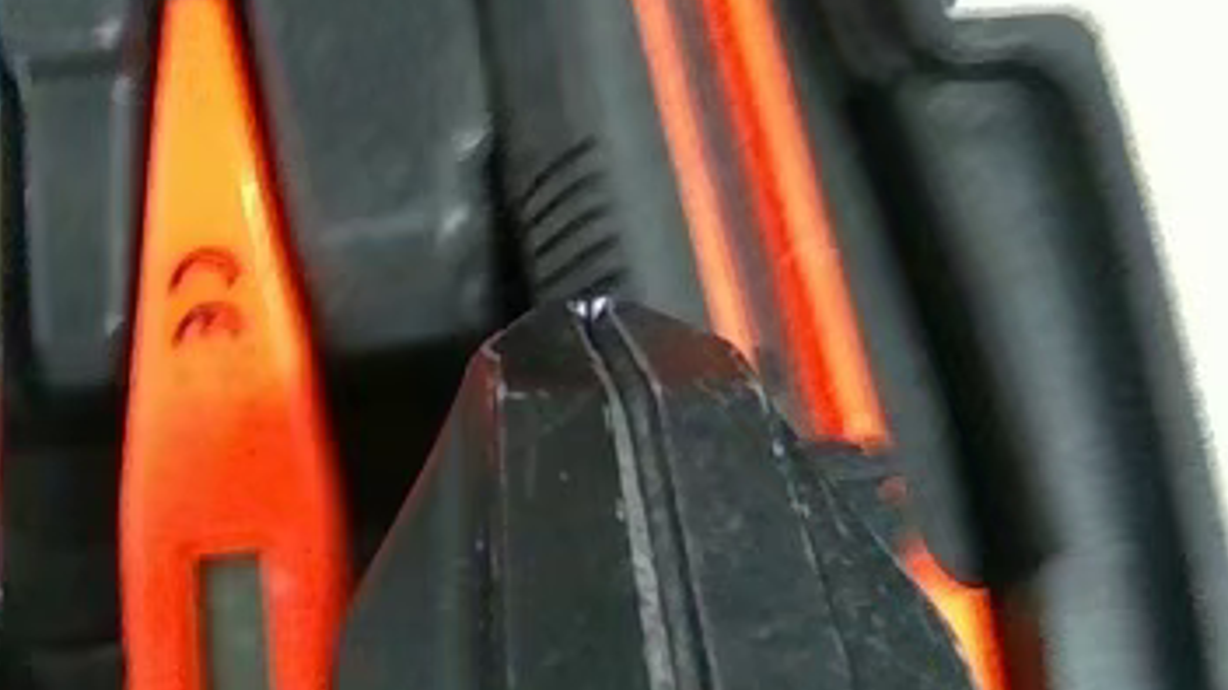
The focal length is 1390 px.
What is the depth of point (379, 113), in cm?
11.8
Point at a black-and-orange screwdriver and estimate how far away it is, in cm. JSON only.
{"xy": [655, 131], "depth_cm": 11.3}
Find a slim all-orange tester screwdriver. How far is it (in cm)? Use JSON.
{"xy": [236, 537], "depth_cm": 10.5}
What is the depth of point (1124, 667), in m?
0.10
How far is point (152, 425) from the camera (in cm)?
10.8
